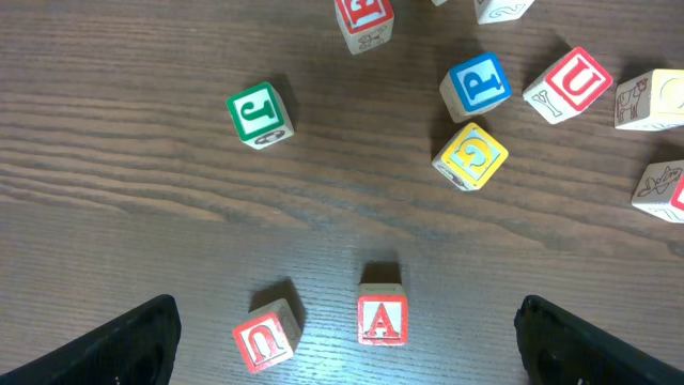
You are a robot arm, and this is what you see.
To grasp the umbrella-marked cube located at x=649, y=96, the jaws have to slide right.
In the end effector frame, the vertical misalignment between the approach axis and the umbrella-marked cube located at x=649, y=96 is 3cm up.
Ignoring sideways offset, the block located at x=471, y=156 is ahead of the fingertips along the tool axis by 13cm.
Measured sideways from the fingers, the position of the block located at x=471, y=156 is 8cm to the right.
